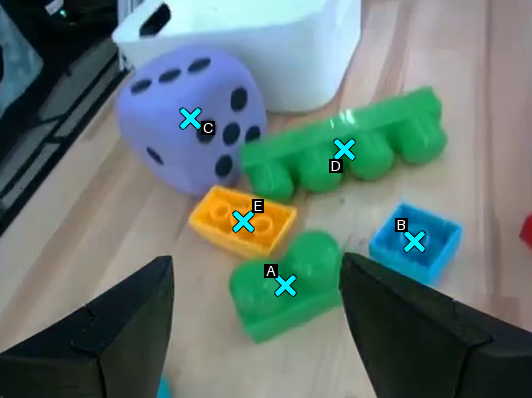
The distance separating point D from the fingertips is 15.7 cm.
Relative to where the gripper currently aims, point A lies 1.7 cm to the right and 4.6 cm down.
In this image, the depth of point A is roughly 19.1 cm.
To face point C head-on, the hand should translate 3.5 cm to the left and 2.5 cm up.
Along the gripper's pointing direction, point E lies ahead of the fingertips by 12.9 cm.
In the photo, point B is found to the right of the gripper.
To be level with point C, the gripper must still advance 14.5 cm.
